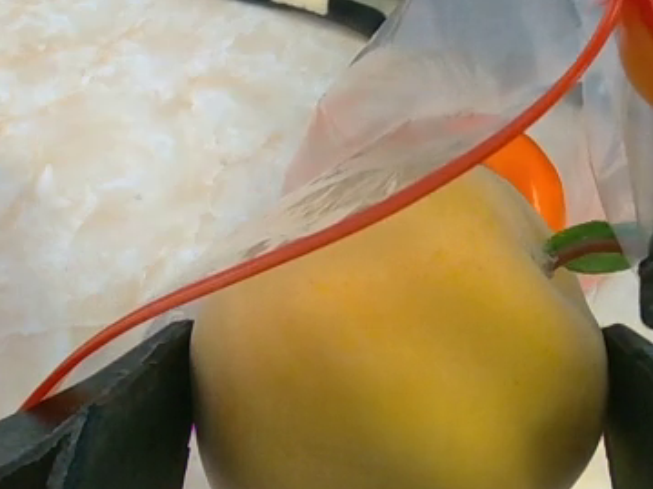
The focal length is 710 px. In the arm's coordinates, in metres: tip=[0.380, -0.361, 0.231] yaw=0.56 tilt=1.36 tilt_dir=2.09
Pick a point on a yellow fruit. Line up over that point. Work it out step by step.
Yellow fruit: pixel (397, 360)
Where the gripper would land: (401, 343)
Offset right in the picture ≈ -0.008 m
Offset up in the picture ≈ -0.018 m
Picture right, in the arm's axes = (cos(yaw), sin(yaw)) = (cos(0.56), sin(0.56)) = (0.847, 0.531)
Picture up, in the arm's axes = (-sin(yaw), cos(yaw)) = (-0.531, 0.847)
Move = offset right × picture right + offset up × picture up = -0.008 × (0.847, 0.531) + (-0.018) × (-0.531, 0.847) = (0.003, -0.019) m
Target = tip + move = (0.380, -0.361) + (0.003, -0.019) = (0.383, -0.380) m
Distance to move = √(0.003² + (-0.019)²) = 0.019 m
Lined up already (within 0.02 m)? 0.019 < 0.02, so yes
